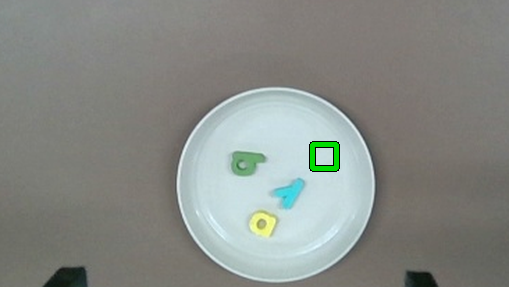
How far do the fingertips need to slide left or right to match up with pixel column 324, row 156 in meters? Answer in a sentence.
Centering the tool tip on pixel column 324, row 156 calls for a sideways translation of 0.054m to the right.
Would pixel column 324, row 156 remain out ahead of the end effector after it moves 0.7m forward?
no
